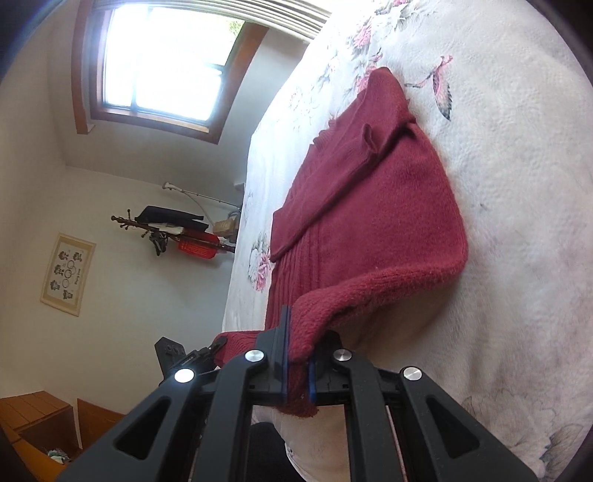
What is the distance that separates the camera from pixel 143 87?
56.49 inches

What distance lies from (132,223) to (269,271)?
217.2cm

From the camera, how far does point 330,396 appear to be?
6.6cm

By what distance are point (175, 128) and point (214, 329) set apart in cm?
224.1

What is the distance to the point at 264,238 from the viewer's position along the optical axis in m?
0.738

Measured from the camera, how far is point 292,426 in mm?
333

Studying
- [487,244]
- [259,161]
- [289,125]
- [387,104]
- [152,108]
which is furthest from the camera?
[152,108]

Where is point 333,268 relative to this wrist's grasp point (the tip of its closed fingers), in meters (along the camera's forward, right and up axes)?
(0.205, 0.052, 0.013)

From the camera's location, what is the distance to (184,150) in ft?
7.080

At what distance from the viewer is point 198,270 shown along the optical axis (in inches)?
96.23

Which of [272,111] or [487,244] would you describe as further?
[272,111]

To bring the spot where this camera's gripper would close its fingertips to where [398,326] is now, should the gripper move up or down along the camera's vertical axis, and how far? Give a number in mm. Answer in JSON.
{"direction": "down", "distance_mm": 37}

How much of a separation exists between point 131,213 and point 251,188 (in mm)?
2049

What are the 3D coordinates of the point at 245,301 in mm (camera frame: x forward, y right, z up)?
(742, -174, -165)

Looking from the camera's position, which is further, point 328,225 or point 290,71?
point 290,71

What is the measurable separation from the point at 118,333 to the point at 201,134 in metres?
2.272

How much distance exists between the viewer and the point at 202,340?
220.6cm

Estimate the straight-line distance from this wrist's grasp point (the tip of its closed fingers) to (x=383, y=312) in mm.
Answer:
126

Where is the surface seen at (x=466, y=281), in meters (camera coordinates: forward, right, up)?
(0.148, 0.139, -0.024)

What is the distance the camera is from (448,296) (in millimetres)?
161

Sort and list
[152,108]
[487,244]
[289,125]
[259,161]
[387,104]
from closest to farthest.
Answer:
[487,244]
[387,104]
[289,125]
[259,161]
[152,108]

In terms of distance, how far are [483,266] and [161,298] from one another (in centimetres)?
260.3

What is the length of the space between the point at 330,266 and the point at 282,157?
63.7 centimetres

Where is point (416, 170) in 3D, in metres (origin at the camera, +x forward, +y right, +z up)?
(0.215, 0.131, 0.090)

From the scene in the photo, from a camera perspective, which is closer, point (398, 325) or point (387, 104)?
point (398, 325)

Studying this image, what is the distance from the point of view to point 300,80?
2.896 feet

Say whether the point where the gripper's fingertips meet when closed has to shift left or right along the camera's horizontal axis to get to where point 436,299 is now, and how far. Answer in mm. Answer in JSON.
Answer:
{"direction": "right", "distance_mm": 121}
